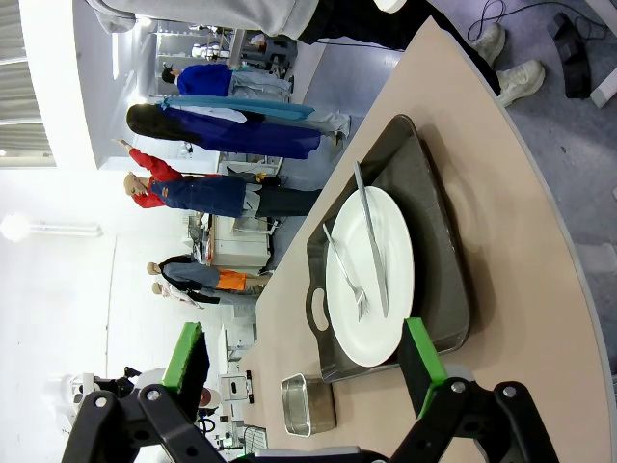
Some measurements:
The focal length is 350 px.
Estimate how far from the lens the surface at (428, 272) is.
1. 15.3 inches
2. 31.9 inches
1.

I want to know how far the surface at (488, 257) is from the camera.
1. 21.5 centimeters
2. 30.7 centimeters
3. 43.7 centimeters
2.

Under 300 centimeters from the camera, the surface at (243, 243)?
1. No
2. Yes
1.

